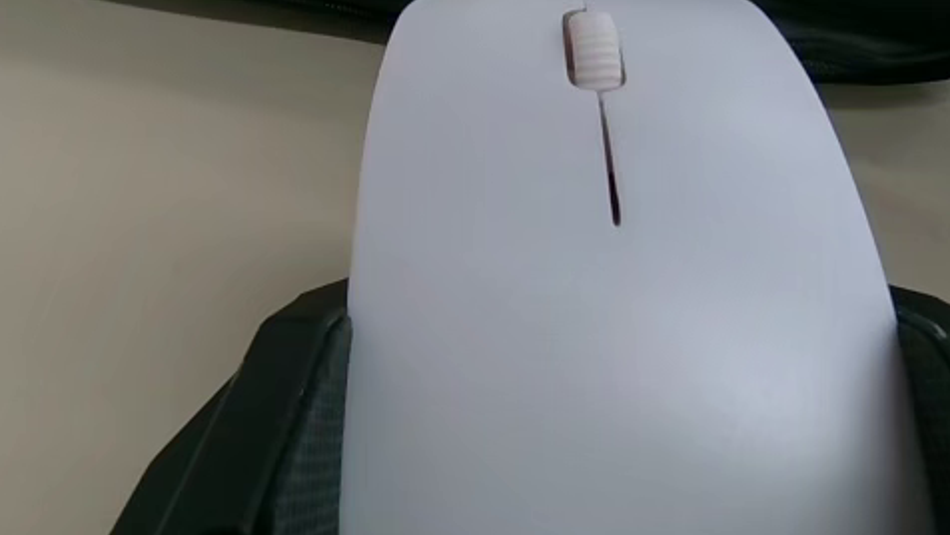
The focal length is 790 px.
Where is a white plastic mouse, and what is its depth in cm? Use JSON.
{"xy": [635, 480], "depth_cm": 7.1}
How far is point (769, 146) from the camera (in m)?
0.094
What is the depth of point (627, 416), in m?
0.073
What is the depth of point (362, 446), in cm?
7.4
